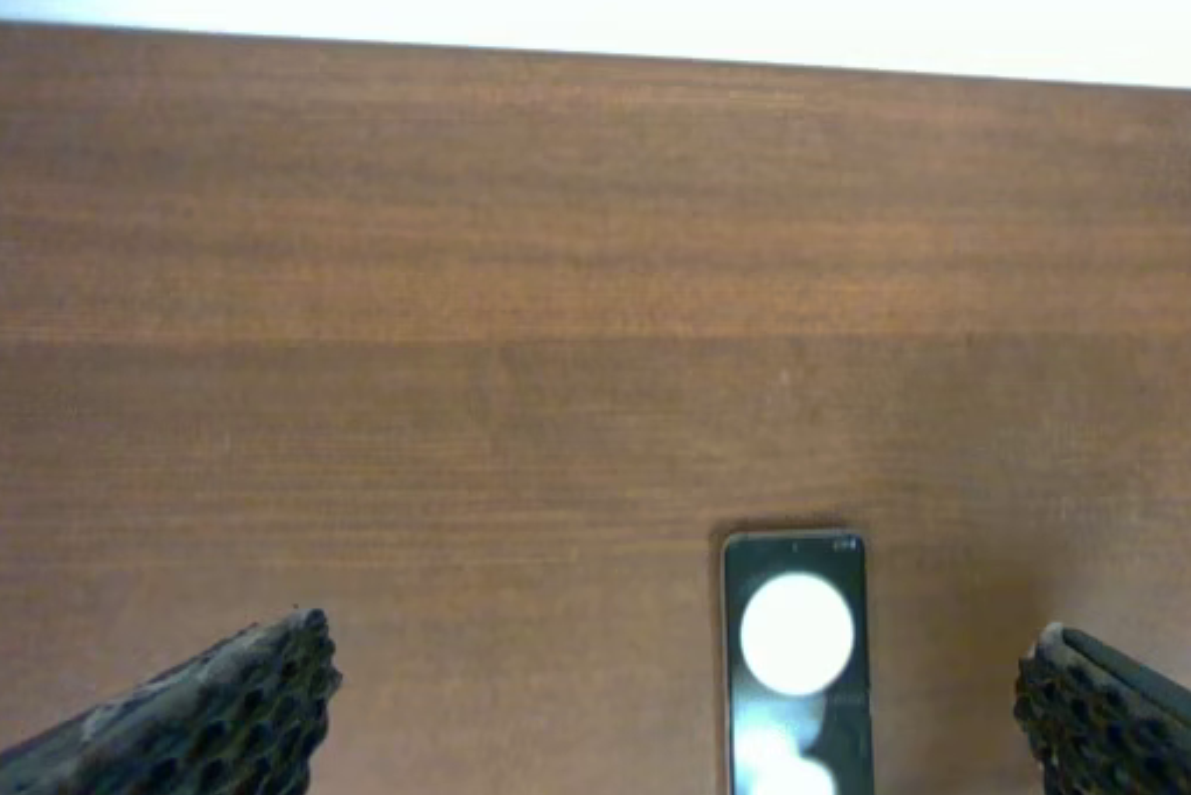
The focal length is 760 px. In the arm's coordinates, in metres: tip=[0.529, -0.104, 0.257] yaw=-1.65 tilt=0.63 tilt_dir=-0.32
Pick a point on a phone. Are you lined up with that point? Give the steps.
Phone: at (798, 723)
Spot straight below the gripper: (590, 553)
Error right in the image ~ 0.101 m
Error up in the image ~ -0.080 m
Image right, in the arm's axes = (cos(yaw), sin(yaw)) = (cos(-1.65), sin(-1.65)) = (-0.079, -0.997)
Image up, in the arm's axes = (-sin(yaw), cos(yaw)) = (0.997, -0.079)
Move = error right * image right + error up * image up = 0.101 * (-0.079, -0.997) + (-0.080) * (0.997, -0.079) = (-0.088, -0.094) m
Goal = tip + move = (0.529, -0.104) + (-0.088, -0.094) = (0.441, -0.198) m
Distance to move = sqrt((-0.088)**2 + (-0.094)**2) = 0.129 m
Lined up (within 0.02 m)? 0.129 >= 0.02, so no
